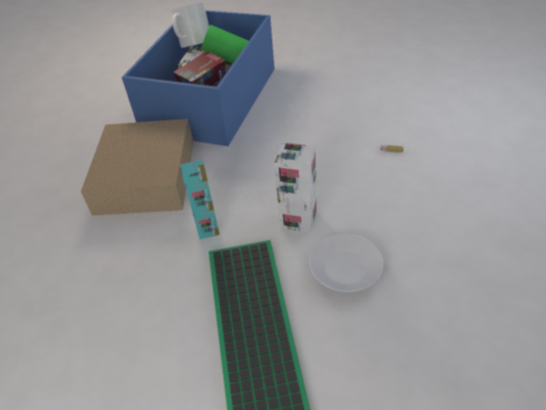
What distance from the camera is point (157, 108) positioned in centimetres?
128.5

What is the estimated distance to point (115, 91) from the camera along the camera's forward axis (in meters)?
1.53

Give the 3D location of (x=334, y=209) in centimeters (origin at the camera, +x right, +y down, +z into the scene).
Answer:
(13.5, 1.1, 111.7)

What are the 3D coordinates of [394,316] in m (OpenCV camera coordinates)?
(0.219, 0.201, 0.921)

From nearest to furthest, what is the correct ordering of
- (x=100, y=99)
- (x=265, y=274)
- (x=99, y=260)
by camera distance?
(x=265, y=274) < (x=99, y=260) < (x=100, y=99)

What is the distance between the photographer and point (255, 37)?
134.5 centimetres

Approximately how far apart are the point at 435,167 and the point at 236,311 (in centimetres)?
58.5

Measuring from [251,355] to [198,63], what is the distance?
0.77m

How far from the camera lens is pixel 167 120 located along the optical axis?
1.30 metres

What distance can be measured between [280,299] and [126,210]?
1.414 feet

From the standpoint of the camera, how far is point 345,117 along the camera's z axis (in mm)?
1349

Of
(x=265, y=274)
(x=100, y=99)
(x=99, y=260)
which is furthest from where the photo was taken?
(x=100, y=99)

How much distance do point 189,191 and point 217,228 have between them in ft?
0.41

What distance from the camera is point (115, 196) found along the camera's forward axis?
1117mm

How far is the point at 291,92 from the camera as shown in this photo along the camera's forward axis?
4.755 feet

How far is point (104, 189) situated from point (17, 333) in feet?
1.09

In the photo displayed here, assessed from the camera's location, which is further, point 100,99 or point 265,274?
point 100,99

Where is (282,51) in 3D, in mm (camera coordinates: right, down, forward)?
(31, -487, 1617)

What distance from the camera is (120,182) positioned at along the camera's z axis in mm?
1115

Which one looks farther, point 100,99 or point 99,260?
point 100,99

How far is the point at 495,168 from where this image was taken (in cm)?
117.1

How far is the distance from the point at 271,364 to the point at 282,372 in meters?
0.02
